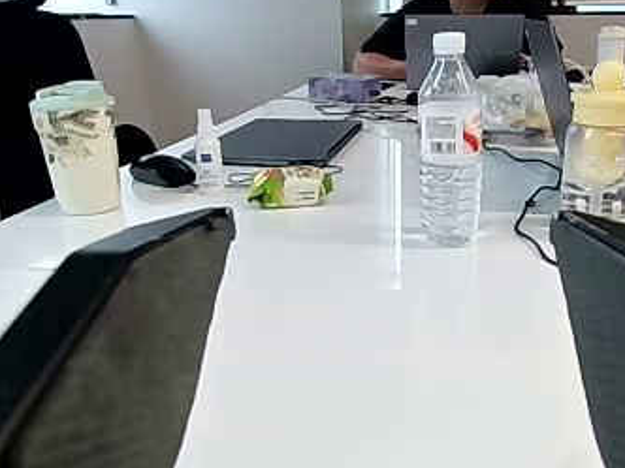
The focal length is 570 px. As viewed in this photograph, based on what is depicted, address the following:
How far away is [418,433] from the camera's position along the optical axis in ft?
1.160

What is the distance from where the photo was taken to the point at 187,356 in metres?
0.089

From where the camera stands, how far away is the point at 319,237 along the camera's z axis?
2.127 feet

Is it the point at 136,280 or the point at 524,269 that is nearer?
the point at 136,280

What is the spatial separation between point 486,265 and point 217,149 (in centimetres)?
42.2

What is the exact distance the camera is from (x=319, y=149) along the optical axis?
1.019m

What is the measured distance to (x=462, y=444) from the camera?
340 millimetres

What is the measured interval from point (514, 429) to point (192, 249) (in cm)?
31.6

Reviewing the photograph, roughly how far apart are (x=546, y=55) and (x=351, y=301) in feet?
1.544

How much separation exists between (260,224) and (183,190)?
0.643 feet

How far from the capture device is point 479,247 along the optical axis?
1.951ft

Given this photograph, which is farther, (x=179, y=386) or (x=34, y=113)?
(x=34, y=113)

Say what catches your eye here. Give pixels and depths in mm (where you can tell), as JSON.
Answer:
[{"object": "water bottle", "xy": [450, 141]}, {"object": "yellow-lidded bottle", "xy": [603, 149], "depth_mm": 570}]

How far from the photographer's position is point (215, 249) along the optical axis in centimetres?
10.0

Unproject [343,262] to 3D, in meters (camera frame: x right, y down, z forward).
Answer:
(0.032, 0.029, 0.586)

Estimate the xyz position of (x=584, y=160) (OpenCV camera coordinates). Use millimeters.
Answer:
(297, -80, 583)

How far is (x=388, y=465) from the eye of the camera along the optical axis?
332 mm

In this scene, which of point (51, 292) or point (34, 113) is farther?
point (34, 113)
